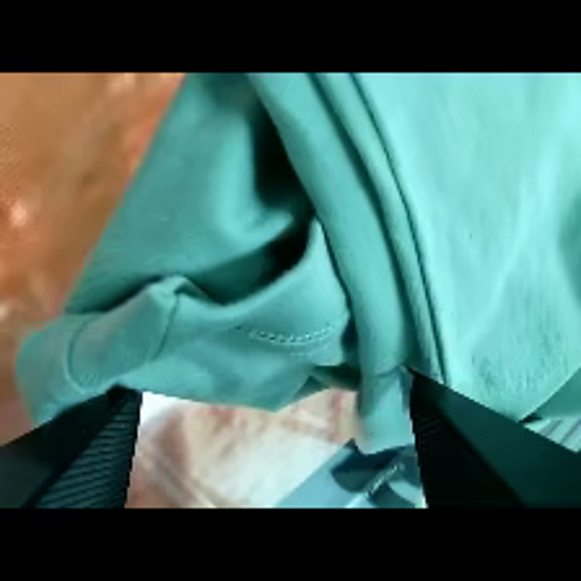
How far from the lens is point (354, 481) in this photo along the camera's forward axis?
0.345 meters

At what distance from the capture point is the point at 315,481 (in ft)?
1.022

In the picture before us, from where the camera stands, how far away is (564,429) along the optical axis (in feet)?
1.625

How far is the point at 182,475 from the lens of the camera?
23.2cm

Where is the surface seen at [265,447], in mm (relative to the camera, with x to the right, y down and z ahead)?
(-2, 62, 264)

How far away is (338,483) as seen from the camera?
1.095 feet

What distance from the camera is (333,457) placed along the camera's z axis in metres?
0.315

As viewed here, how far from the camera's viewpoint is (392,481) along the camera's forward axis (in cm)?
36.5

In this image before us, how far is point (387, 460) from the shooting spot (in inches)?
14.17

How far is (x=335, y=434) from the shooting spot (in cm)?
30.5
